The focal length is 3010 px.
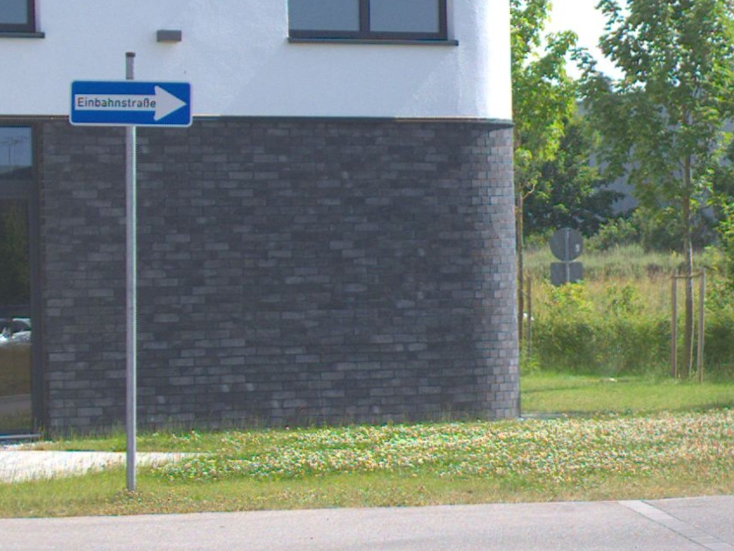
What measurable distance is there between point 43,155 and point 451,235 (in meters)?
4.01

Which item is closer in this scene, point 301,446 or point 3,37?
point 301,446

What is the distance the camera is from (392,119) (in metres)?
28.2

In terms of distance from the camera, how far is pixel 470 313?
93.4 feet

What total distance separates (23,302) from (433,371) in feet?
12.9

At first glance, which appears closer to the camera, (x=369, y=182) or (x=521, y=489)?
(x=521, y=489)

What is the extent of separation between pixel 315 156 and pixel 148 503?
29.6 ft

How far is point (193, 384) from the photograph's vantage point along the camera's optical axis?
27.3m

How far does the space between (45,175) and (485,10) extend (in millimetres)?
4649

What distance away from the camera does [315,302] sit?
1098 inches

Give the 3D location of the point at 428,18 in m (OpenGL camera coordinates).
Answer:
(0.59, 2.44, -28.90)

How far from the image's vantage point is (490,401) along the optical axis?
93.8ft

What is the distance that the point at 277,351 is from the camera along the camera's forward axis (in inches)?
1090

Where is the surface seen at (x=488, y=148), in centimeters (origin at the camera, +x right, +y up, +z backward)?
(115, 120, -2861)

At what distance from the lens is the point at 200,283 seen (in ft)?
89.8

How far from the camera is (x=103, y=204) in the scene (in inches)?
1063

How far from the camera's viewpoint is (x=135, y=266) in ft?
89.0

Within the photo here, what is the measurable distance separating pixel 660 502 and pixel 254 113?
9088 mm

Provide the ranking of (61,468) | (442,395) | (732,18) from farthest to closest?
(732,18), (442,395), (61,468)

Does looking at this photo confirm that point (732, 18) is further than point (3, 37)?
Yes

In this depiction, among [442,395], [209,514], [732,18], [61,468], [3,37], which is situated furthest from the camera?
[732,18]

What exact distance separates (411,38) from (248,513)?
10.1 m

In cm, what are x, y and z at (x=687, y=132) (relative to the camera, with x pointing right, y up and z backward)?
(398, 176, -3731)
